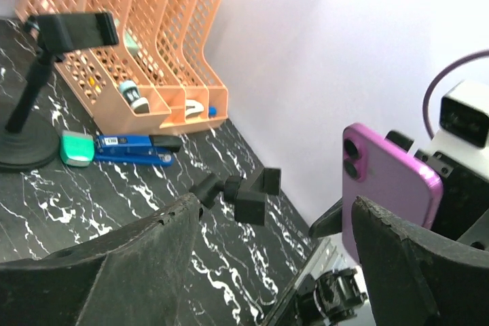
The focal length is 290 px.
When painting this scene from back to front, would the purple-edged phone located at <386, 176> be painted before the blue stapler located at <121, 149>?
[A] no
[B] yes
A
With x increasing toward the image's left edge, which of the teal eraser located at <77, 147> or the purple-edged phone located at <386, 176> has the smaller x?
[A] the purple-edged phone
[B] the teal eraser
A
Suppose the purple-edged phone located at <386, 176> leans over sideways onto the teal eraser located at <77, 147>. Which side of the purple-edged phone located at <386, 176> should be propped, left or right, camera's view?
[A] right
[B] left
B
Counting pixel columns from the left edge, does the blue stapler located at <121, 149> come before the middle column?
[A] yes
[B] no
A
In a camera coordinate system whose z axis points into the scene, would the purple-edged phone located at <386, 176> sit at a higher z than the teal eraser located at <77, 147>?
[A] no
[B] yes
A
